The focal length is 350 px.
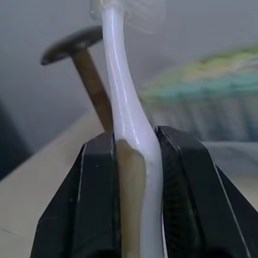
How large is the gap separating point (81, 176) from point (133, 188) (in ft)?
0.044

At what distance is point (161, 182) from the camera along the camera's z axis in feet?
0.257

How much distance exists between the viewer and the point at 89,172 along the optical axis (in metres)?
0.070

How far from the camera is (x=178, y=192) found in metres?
0.070

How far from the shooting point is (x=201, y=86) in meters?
0.426

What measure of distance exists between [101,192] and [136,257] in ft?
0.062

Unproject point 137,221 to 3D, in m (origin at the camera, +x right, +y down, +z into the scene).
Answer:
(0.002, 0.020, 0.075)

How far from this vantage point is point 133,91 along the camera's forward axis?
3.77 inches

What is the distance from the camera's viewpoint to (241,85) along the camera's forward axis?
0.380 m

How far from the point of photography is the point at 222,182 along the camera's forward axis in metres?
0.069

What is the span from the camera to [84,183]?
0.220ft

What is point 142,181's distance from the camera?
0.252 feet

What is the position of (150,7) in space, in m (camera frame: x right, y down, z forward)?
(0.008, -0.049, 0.141)

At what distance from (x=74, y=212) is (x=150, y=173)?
0.021 metres

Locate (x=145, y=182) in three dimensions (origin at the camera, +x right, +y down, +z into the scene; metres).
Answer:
(0.004, 0.012, 0.077)
